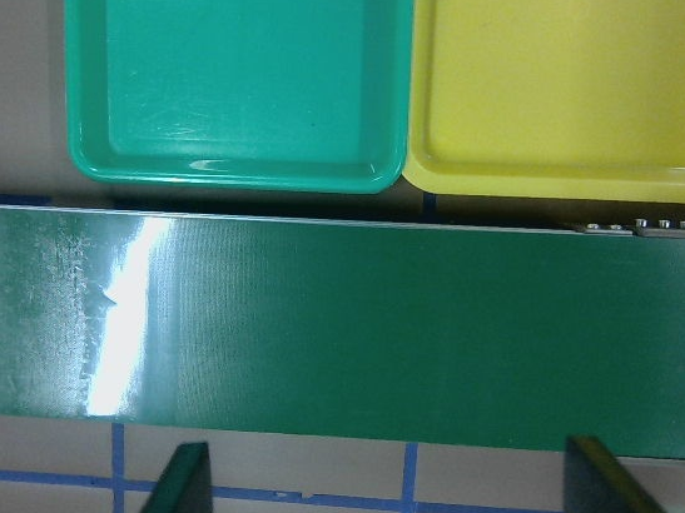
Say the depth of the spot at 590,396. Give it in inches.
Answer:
16
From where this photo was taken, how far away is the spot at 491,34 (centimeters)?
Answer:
43
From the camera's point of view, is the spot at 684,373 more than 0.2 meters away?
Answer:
Yes
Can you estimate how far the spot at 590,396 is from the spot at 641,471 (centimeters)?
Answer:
14
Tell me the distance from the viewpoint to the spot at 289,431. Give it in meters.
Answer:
0.41
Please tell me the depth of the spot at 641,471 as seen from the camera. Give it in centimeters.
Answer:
48
